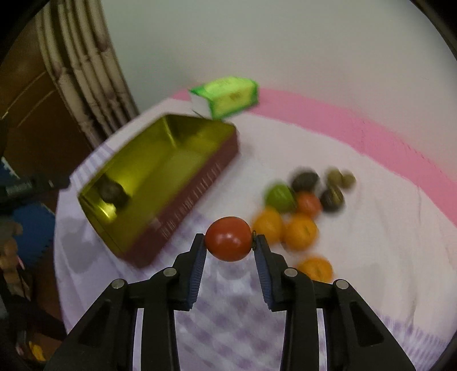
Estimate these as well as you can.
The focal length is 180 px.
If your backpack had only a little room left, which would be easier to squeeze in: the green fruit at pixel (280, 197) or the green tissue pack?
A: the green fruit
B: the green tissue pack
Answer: A
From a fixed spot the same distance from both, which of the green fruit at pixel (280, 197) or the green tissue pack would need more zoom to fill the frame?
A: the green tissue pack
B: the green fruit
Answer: B
